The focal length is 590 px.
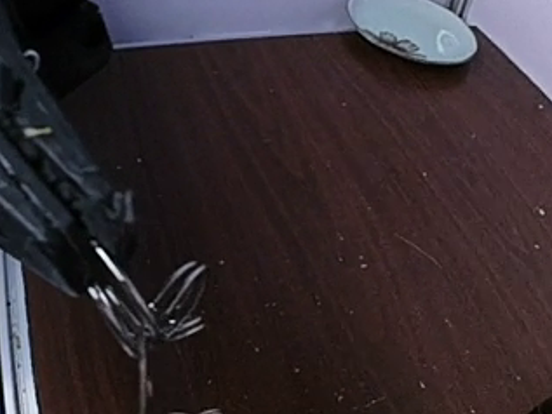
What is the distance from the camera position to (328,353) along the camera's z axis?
45.7 centimetres

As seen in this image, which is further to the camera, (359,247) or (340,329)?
(359,247)

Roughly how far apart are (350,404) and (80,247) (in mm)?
394

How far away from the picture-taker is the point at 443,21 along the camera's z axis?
2.738ft

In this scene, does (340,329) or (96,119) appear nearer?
(340,329)

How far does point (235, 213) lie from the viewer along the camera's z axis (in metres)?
0.537

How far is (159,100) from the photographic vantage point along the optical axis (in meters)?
0.629

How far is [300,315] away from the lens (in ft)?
1.563

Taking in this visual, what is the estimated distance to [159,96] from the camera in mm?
631

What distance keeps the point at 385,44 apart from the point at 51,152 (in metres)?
0.745

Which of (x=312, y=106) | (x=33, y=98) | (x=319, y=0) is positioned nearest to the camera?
(x=33, y=98)

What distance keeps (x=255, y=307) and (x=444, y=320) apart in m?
0.166

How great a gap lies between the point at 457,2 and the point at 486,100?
0.259 m

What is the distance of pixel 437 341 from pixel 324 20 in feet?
1.816

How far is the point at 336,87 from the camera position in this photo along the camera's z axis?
2.291ft

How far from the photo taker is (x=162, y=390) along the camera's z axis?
410 millimetres

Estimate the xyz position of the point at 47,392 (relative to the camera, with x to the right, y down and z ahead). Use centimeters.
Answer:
(-15.8, 13.7, 38.8)

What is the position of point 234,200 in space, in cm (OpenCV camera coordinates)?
(-3.9, -0.6, 54.7)

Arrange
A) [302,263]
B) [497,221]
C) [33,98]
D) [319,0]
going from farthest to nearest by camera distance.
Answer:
[319,0] > [497,221] > [302,263] > [33,98]

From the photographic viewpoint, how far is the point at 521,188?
632 millimetres

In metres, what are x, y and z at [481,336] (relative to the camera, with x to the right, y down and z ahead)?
(0.180, 0.114, 0.490)

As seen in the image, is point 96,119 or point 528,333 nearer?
point 528,333

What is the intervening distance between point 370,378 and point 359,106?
340 mm
